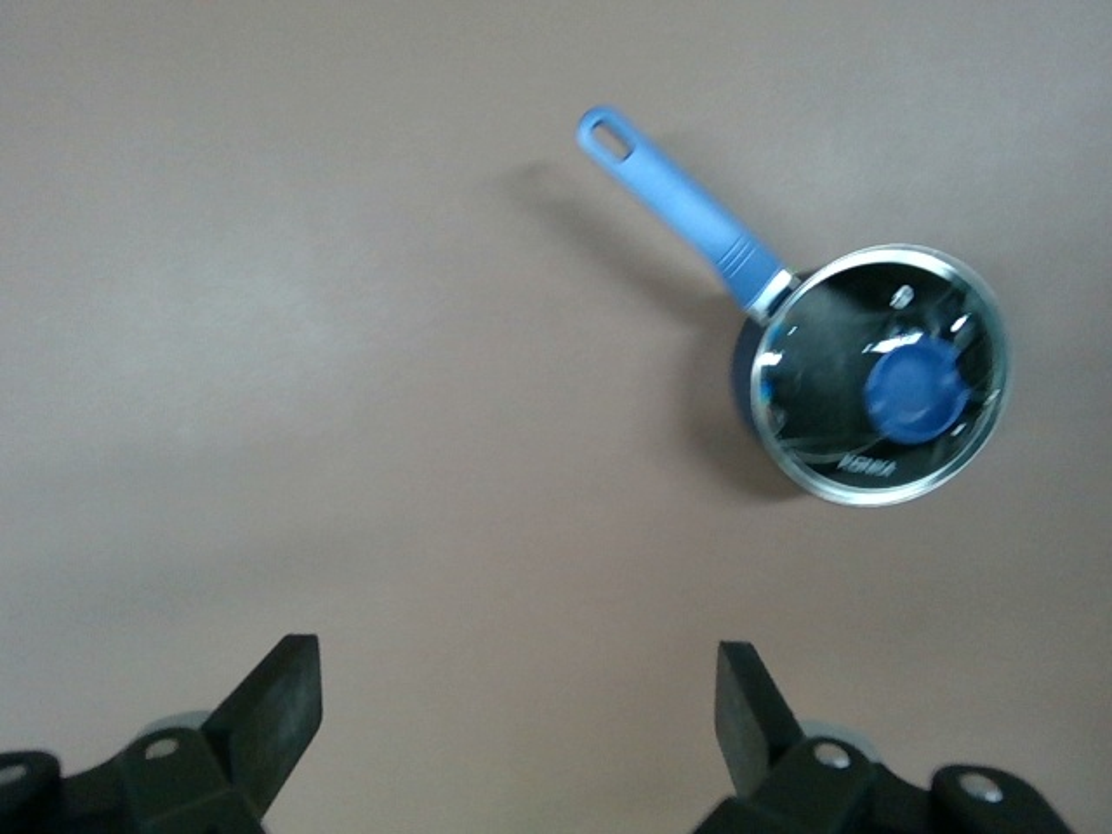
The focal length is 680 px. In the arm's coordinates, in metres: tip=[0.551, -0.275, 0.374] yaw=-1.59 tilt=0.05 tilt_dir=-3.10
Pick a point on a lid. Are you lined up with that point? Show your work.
Lid: pixel (886, 397)
Spot straight below the gripper: (547, 434)
Offset right in the image ≈ 0.209 m
Offset up in the image ≈ 0.040 m
Image right, in the arm's axes = (cos(yaw), sin(yaw)) = (cos(-1.59), sin(-1.59)) = (-0.019, -1.000)
Image up, in the arm's axes = (-sin(yaw), cos(yaw)) = (1.000, -0.019)
Move = offset right × image right + offset up × image up = 0.209 × (-0.019, -1.000) + 0.040 × (1.000, -0.019) = (0.036, -0.210) m
Goal = tip + move = (0.551, -0.275) + (0.036, -0.210) = (0.587, -0.485) m
Length of the move = √(0.036² + (-0.210)²) = 0.213 m
Lined up (within 0.02 m)? 0.213 ≥ 0.02, so no
